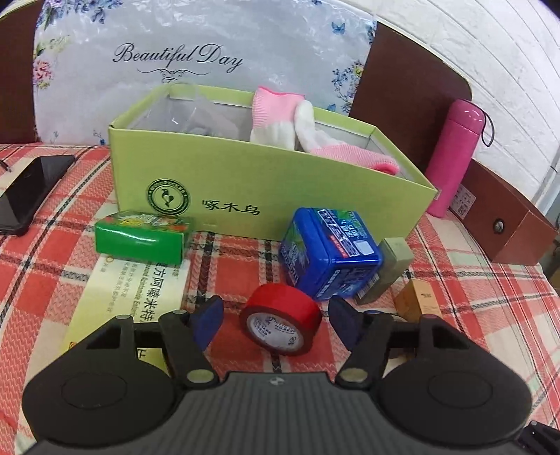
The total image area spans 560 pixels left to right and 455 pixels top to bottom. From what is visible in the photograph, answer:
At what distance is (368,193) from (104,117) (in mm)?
355

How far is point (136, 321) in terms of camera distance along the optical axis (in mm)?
125

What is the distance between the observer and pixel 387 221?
0.22 meters

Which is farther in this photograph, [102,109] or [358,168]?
[102,109]

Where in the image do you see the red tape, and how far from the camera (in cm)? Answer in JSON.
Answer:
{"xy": [280, 324], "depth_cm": 13.3}

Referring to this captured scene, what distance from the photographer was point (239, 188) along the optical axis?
0.19 m

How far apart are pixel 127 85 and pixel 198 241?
248mm

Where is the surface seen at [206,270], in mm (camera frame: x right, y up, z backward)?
(-52, -25, -190)

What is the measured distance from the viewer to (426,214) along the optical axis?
35.8 cm

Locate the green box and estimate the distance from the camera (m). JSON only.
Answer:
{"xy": [266, 196], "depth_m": 0.196}

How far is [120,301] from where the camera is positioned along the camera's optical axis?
0.430 ft

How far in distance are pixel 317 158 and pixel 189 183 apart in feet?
0.31

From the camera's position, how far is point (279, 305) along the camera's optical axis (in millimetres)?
127

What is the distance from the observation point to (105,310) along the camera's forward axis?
12.3 centimetres

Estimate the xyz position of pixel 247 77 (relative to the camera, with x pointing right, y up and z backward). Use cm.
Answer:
(-3.5, 19.7, -27.9)

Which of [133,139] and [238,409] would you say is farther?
[133,139]

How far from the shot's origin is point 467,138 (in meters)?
0.29

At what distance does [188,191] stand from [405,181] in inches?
6.87

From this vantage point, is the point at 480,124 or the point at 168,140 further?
the point at 480,124
